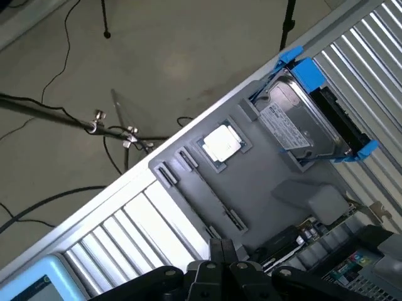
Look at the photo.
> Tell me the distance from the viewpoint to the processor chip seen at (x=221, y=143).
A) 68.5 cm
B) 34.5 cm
B
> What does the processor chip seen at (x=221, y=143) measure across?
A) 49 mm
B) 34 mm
A
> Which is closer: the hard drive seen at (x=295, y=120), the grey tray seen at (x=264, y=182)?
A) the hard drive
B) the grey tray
A
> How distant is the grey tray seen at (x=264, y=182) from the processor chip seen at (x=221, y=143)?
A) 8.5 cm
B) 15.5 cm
A
